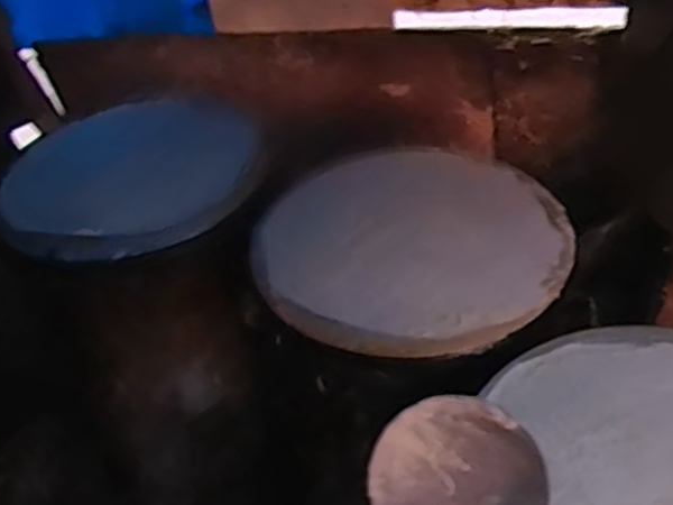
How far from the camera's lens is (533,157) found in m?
1.262

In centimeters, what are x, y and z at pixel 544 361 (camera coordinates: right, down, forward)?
(20.8, 10.9, 77.7)

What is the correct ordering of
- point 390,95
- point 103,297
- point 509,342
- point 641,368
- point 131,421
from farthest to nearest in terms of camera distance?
point 390,95 → point 131,421 → point 103,297 → point 509,342 → point 641,368

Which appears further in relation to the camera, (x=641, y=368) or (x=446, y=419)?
(x=641, y=368)

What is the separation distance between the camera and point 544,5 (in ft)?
3.695

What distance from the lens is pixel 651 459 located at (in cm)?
65.8

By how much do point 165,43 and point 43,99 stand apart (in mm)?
287

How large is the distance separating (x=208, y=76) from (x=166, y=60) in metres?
0.078

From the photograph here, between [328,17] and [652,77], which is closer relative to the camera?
[652,77]

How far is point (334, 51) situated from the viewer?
129.0 centimetres

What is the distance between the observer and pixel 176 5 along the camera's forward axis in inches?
50.79

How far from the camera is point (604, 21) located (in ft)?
3.601

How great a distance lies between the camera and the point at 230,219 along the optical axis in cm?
100.8

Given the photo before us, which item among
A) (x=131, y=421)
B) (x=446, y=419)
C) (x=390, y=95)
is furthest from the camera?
(x=390, y=95)

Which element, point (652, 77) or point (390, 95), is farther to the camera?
point (390, 95)

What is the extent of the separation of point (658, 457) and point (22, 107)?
1259 millimetres

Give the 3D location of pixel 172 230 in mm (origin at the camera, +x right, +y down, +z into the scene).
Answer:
(-205, -27, 987)

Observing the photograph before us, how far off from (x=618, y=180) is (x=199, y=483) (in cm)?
80.6

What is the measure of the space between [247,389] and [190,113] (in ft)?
1.381

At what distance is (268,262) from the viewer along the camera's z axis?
93.5 centimetres

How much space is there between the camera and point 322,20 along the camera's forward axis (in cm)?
126.6

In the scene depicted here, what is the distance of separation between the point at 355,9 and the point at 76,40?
0.497 meters

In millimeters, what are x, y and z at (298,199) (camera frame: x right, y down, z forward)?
(-49, -69, 1024)
